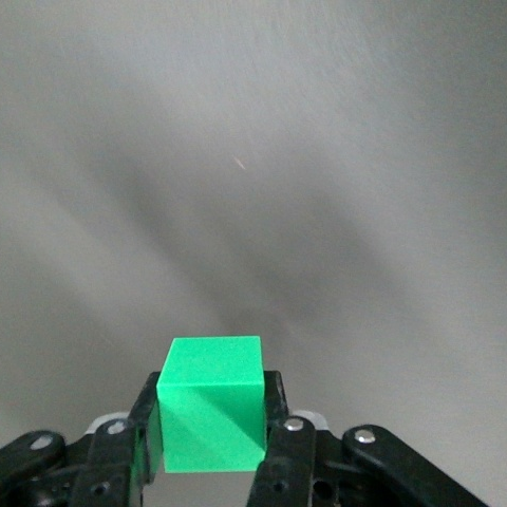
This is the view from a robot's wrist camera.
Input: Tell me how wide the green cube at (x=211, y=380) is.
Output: 3.5 cm
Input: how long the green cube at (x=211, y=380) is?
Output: 4.9 cm
